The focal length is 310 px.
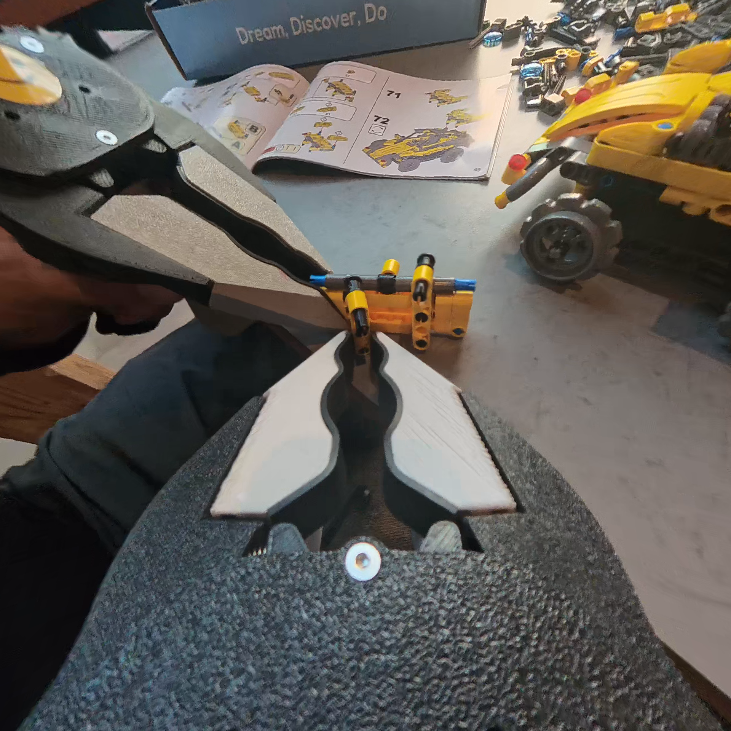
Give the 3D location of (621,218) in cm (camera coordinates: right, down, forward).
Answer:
(11.0, -6.3, 13.2)

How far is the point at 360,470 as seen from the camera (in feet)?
0.430

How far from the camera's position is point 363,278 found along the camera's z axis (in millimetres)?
133

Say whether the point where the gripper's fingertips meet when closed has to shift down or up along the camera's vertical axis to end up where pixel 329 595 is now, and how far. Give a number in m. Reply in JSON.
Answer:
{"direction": "down", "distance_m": 0.050}

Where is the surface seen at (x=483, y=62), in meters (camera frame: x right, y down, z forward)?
(0.101, -0.260, 0.263)

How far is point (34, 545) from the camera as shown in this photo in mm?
209

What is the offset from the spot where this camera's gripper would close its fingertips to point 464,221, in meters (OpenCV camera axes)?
(0.059, -0.071, 0.029)

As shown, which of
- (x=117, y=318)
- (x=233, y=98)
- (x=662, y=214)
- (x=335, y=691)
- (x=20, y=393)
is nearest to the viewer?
(x=335, y=691)

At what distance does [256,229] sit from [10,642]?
0.798 feet

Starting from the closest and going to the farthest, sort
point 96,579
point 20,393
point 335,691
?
1. point 335,691
2. point 96,579
3. point 20,393

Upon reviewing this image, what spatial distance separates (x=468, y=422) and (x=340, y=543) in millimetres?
82

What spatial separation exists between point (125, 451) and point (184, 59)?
408 mm

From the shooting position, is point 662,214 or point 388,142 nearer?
point 662,214

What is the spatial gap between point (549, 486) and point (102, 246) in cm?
14.4

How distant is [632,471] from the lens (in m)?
0.110

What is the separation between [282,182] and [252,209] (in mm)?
119

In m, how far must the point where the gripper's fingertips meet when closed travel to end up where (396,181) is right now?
0.128

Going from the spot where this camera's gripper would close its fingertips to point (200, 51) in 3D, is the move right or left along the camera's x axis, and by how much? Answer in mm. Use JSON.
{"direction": "left", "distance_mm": 172}

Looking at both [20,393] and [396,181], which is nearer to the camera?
[396,181]

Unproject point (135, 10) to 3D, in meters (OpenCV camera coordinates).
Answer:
(-0.354, -0.546, 0.472)

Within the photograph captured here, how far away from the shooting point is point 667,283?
14.0 cm

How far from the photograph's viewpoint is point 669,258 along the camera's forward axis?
0.127m

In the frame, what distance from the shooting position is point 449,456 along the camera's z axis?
0.248ft

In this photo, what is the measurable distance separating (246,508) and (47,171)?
0.119 meters

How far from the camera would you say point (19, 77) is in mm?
101

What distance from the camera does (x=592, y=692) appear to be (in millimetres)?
39

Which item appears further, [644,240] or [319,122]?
[319,122]
